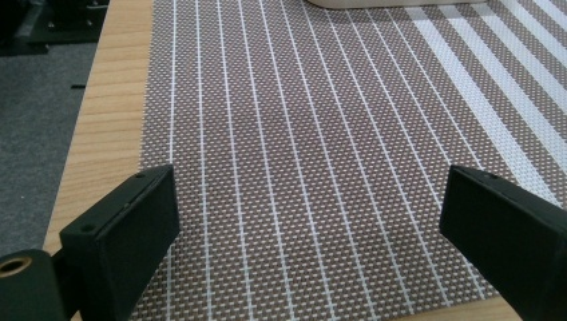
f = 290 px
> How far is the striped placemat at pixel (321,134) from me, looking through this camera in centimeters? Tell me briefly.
The striped placemat at pixel (321,134) appears at a camera distance of 12.7 cm.
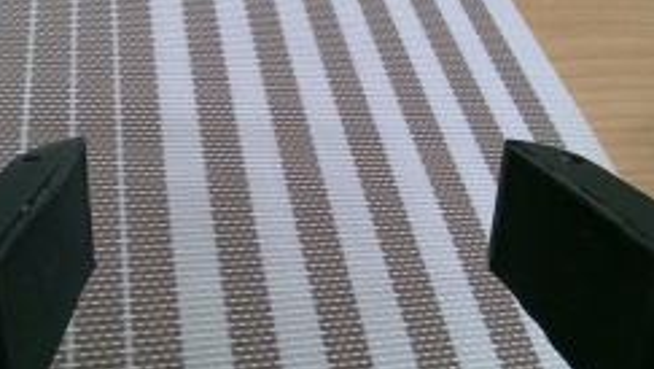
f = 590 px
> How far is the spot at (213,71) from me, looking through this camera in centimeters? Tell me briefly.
The spot at (213,71) appears at a camera distance of 18.1 cm.
